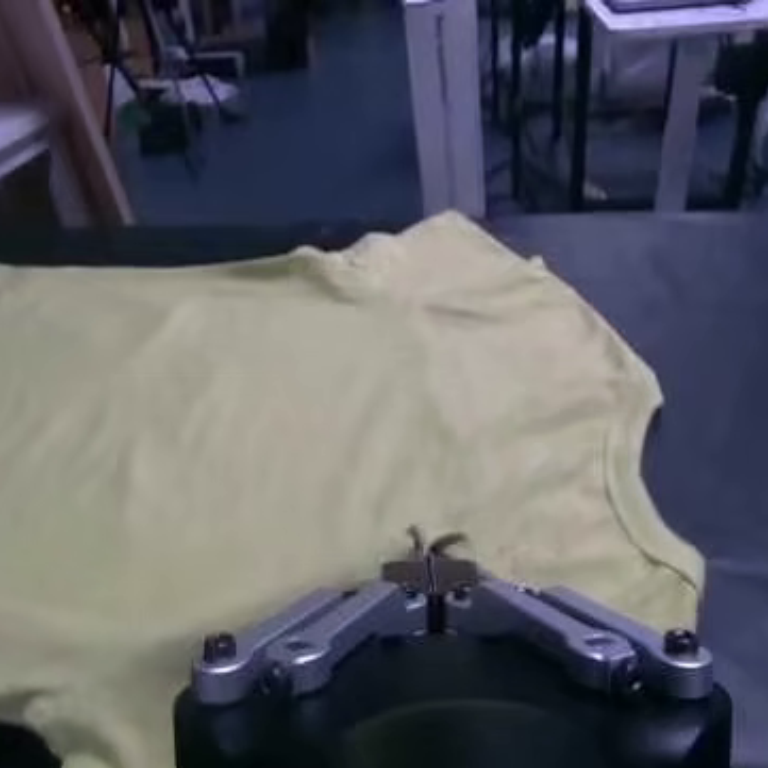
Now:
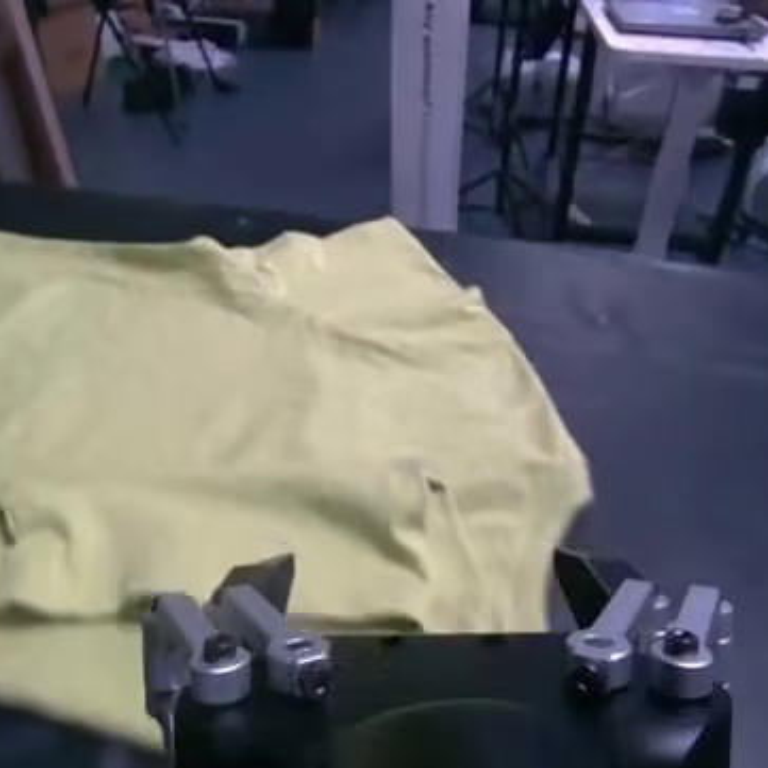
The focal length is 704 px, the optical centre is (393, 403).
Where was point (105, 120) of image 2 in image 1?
[128, 165]
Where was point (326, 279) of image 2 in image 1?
[410, 266]
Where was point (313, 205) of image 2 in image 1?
[336, 217]
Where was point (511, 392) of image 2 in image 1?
[583, 332]
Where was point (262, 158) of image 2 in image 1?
[280, 180]
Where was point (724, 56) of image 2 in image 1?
[719, 21]
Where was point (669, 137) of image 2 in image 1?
[673, 102]
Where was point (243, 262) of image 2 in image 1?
[339, 262]
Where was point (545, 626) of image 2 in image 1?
[646, 492]
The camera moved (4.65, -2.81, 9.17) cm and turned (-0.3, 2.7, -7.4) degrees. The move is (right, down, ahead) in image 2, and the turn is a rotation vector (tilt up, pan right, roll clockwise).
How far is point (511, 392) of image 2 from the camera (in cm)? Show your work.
Same point in image 1: (583, 332)
Lens distortion: small
Corrected for the turn = (583, 332) rotated by (0.3, -2.7, 7.4) degrees = (556, 352)
Parallax in x = 556 - 511 = 45 px
Pixels from centre = 556 - 393 = 163 px
Depth = (focal length * move right - pixels from centre * move ahead) / parallax = (704 * 4.65 - 163 * 9.17) / 45 = (3273.6 - 1494.71) / 45 = 1778.89 / 45 = 39.5 cm
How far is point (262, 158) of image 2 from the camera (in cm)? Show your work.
Same point in image 1: (280, 180)
Lens distortion: small
Corrected for the turn = (280, 180) rotated by (0.3, -2.7, 7.4) degrees = (276, 159)
Parallax in x = 276 - 262 = 14 px
Pixels from centre = 276 - 393 = -117 px
Depth = (focal length * move right - pixels from centre * move ahead) / parallax = (704 * 4.65 - (-117) * 9.17) / 14 = (3273.6 - (-1072.89)) / 14 = 4346.49 / 14 = 310.5 cm
